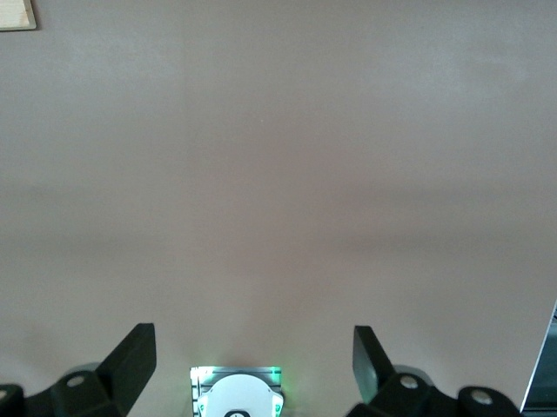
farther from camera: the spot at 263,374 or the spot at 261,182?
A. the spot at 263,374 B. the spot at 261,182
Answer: A
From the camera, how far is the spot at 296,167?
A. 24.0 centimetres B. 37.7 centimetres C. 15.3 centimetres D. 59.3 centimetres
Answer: D
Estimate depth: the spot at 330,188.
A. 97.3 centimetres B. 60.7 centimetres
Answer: B
